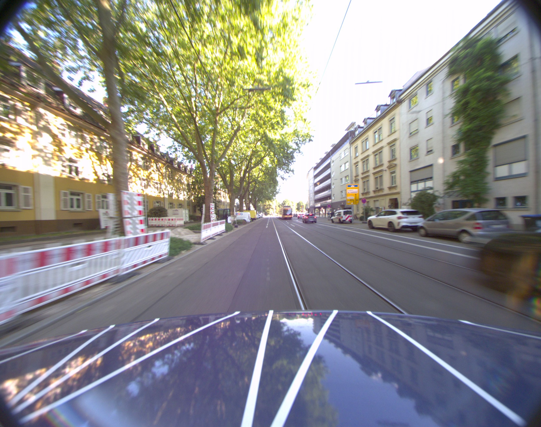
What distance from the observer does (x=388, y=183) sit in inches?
988

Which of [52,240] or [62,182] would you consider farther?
[62,182]

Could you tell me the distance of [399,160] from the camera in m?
22.8

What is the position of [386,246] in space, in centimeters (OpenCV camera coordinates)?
(513, 140, 846)

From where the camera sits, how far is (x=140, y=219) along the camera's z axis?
8.15m

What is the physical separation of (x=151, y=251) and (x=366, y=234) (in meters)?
12.7

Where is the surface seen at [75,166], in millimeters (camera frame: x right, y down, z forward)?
(-17411, -4342, 16832)

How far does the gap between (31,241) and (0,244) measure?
4.00ft

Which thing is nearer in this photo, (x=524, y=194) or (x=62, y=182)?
(x=524, y=194)

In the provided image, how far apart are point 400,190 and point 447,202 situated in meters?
6.42

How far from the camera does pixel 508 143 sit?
12289mm

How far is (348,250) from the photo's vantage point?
26.0 feet

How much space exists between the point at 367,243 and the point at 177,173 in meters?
36.1

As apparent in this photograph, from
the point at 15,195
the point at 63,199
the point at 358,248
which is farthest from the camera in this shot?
the point at 63,199

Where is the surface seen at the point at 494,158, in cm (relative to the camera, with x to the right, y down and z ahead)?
(1540, -395, 1312)

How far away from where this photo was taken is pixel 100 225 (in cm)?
1895

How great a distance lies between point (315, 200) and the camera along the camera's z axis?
6702 cm

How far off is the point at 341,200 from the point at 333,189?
6.06m

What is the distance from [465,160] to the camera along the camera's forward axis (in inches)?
519

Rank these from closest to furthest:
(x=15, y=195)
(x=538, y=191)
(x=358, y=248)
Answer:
(x=358, y=248), (x=538, y=191), (x=15, y=195)

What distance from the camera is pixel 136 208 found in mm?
7970

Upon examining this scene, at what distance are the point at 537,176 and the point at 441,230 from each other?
24.2ft

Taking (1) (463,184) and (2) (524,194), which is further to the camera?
(1) (463,184)
